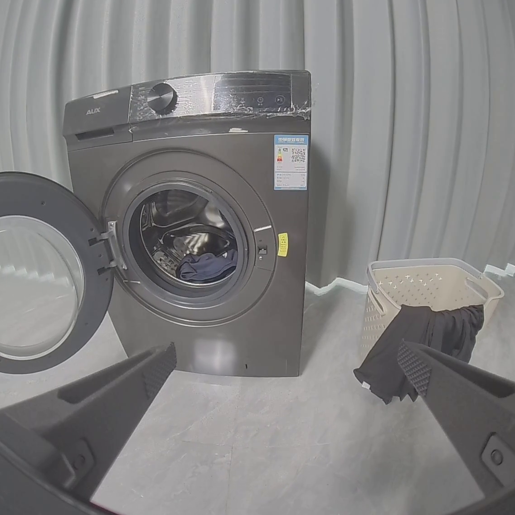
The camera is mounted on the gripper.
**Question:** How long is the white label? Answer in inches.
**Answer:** The length of the white label is about 4.3 in.

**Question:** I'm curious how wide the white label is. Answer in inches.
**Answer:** The white label has a width of 2.7 in.

